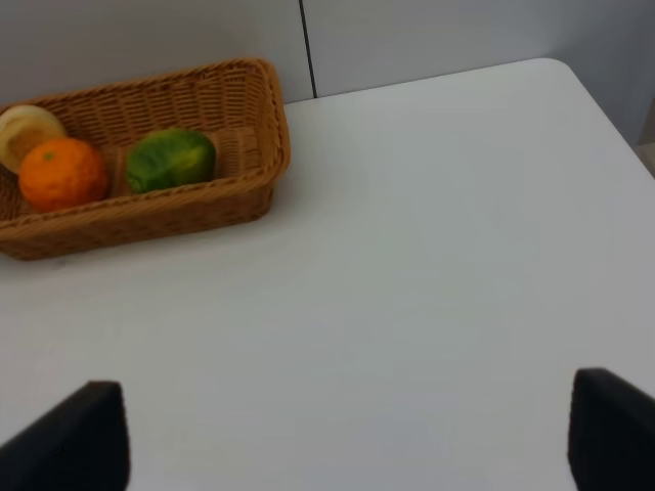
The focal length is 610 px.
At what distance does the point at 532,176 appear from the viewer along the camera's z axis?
55.6 cm

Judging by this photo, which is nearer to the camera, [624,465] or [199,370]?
[624,465]

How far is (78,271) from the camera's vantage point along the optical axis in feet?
1.775

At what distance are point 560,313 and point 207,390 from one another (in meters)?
0.259

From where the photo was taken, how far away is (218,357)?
458 millimetres

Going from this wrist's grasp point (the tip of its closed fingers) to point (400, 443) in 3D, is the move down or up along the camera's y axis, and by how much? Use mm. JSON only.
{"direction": "down", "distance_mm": 93}

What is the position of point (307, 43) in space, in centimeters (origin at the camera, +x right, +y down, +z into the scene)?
(-1.9, -21.3, 64.1)

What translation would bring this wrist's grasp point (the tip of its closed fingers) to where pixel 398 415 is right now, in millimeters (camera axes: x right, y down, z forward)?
(43, 79, 288)

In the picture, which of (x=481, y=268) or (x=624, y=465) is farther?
(x=481, y=268)

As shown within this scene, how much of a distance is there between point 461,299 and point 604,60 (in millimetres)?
405

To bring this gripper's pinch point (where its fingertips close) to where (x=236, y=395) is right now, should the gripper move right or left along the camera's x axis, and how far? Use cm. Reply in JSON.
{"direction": "left", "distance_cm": 6.7}

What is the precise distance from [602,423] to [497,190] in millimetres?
464

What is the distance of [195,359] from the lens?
0.459 m

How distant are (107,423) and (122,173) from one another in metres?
0.539

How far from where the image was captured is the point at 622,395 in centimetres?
10.2

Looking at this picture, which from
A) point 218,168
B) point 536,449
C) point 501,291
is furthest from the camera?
point 218,168

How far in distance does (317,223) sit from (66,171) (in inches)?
8.74

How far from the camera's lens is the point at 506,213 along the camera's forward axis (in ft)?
1.732

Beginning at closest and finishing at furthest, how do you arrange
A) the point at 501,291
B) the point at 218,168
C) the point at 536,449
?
the point at 536,449 → the point at 501,291 → the point at 218,168

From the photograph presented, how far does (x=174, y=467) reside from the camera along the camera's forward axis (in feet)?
1.316

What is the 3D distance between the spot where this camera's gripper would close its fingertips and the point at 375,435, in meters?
0.295

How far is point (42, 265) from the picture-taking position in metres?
0.552

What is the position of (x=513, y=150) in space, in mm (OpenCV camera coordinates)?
(177, -93, 585)

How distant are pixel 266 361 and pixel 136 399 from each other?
0.095 m

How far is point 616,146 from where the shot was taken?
22.50 inches

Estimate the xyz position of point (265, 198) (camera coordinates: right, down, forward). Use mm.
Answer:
(-53, -44, 536)

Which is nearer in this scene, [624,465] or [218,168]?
[624,465]
